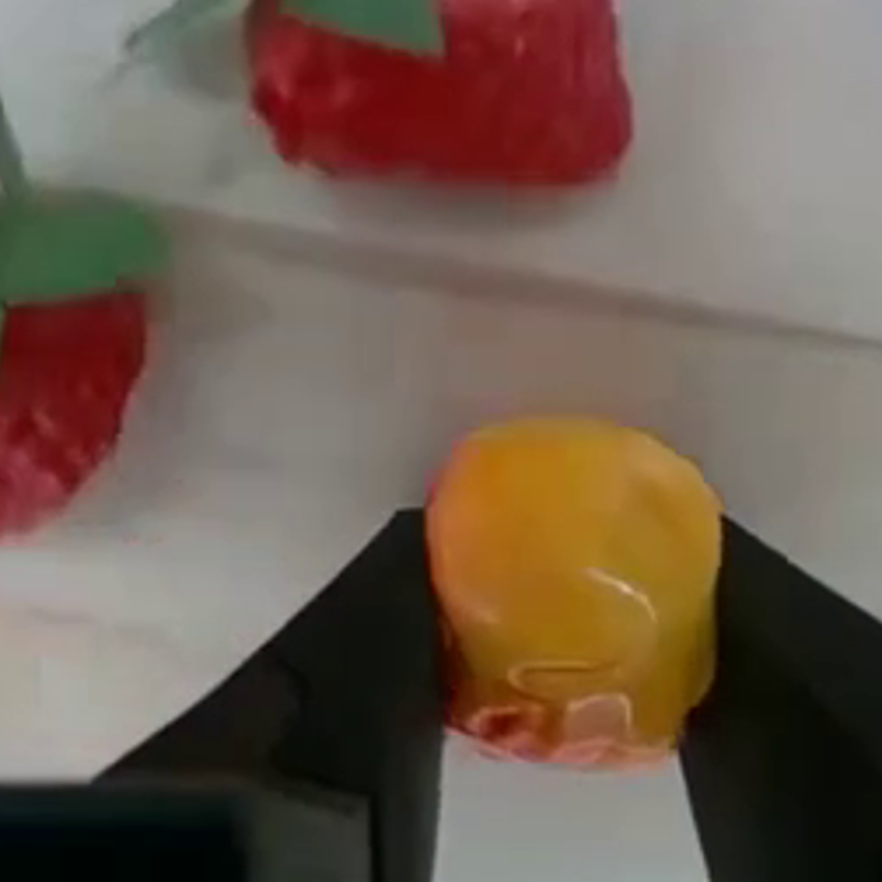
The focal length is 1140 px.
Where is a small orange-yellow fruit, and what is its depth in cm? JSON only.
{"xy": [572, 589], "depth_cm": 8.5}
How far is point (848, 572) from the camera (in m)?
0.113
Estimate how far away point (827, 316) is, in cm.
10.9
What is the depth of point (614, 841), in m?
0.120
